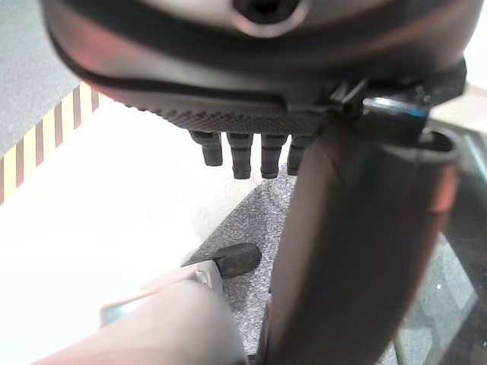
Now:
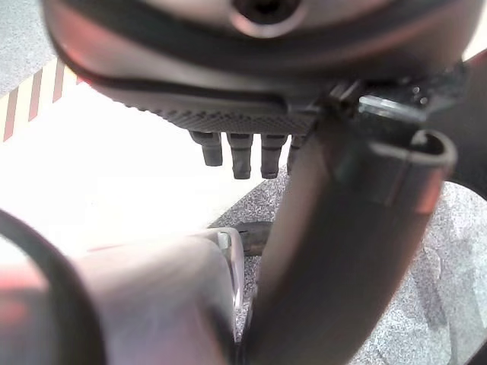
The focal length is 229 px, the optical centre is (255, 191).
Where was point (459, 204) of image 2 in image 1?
hidden
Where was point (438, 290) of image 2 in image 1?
hidden
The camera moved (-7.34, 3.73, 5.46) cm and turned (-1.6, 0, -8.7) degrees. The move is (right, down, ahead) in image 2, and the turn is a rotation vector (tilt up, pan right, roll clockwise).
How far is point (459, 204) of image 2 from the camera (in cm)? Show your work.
In image 1: hidden, so can't triangulate
Depth: about 56.0 cm
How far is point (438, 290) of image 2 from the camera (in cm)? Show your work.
In image 1: hidden, so can't triangulate
Depth: about 53.7 cm
